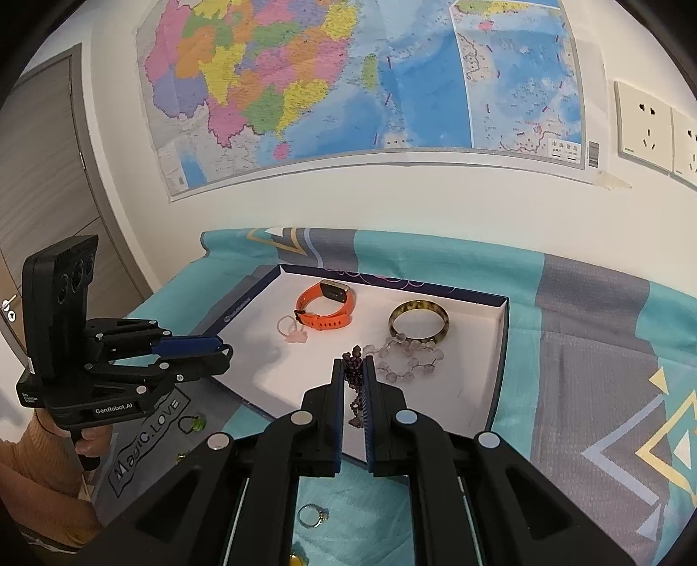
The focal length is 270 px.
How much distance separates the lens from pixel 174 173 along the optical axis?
21.08 inches

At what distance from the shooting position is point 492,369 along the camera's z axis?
8.08 inches

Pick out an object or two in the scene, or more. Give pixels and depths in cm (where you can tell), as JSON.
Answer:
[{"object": "purple bracelet", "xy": [355, 383]}, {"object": "box", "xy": [503, 340], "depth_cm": 20.0}, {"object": "silver ring", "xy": [312, 516]}]

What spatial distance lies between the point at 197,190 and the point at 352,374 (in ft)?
2.030

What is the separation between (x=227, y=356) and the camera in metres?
0.183

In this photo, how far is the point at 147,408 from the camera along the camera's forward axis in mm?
113

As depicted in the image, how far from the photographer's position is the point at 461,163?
255 millimetres

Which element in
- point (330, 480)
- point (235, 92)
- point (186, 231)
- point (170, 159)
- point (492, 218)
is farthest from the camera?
point (186, 231)

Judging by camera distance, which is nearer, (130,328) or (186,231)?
(130,328)

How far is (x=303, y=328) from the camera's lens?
0.975ft

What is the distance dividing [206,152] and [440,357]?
565mm

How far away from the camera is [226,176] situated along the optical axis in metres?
0.450

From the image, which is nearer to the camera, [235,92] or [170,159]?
[235,92]

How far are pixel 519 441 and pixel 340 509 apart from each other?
0.461 ft

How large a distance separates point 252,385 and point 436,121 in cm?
34.4

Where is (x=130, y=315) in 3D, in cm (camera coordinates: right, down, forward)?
(-45.1, 3.0, 41.0)

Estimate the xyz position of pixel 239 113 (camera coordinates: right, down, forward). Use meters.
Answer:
(-0.188, -0.317, 0.342)

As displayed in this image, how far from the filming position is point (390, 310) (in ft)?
0.954
